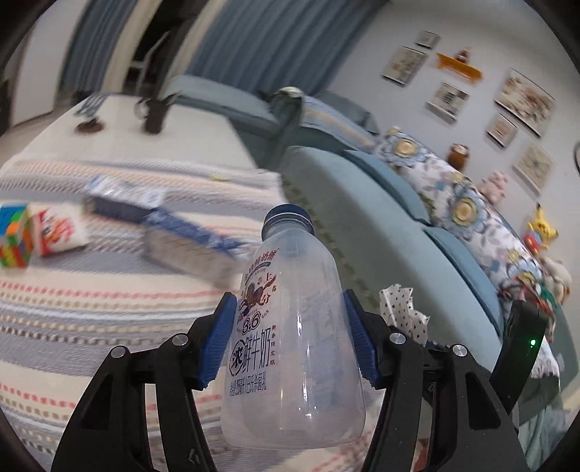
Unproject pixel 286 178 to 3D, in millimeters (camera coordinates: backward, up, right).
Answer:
(-1183, 334, -18)

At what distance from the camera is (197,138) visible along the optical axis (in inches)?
23.57

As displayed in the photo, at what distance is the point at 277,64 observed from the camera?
1742 mm

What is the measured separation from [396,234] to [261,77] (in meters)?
2.029

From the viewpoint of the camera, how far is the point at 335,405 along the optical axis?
0.063 metres

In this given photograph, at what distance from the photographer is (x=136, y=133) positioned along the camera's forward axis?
451mm

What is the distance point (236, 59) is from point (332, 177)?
5.587 ft

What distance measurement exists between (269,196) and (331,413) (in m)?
0.484

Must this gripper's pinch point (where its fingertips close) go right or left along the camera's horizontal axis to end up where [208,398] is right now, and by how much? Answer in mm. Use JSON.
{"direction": "left", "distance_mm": 78}

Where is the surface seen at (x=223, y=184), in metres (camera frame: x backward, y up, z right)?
(-0.450, 0.117, -0.143)

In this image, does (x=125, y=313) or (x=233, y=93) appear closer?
(x=125, y=313)

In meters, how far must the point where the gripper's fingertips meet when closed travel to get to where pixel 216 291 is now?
0.165

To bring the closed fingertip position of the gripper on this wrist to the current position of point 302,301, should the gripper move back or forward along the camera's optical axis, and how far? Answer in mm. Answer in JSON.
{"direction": "back", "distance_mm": 34}

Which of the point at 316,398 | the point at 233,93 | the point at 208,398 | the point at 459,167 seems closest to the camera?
the point at 316,398

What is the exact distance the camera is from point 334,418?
2.35 inches

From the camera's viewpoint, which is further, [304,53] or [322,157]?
[304,53]

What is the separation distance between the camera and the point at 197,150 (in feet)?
1.752

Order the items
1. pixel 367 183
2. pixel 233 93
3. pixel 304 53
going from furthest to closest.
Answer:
pixel 304 53 > pixel 233 93 > pixel 367 183

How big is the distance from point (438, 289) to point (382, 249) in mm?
255

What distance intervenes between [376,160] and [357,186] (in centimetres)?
46.5

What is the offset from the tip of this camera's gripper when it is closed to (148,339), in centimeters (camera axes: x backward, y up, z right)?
(-4.5, -6.5, -14.3)

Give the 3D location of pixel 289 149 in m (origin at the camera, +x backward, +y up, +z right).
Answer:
(-1.176, 0.502, -0.007)

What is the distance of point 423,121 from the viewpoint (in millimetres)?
1369

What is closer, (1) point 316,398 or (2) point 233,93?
(1) point 316,398

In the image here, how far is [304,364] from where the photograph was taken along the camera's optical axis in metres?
0.073

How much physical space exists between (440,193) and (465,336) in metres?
0.868

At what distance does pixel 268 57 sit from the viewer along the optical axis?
1.652 m
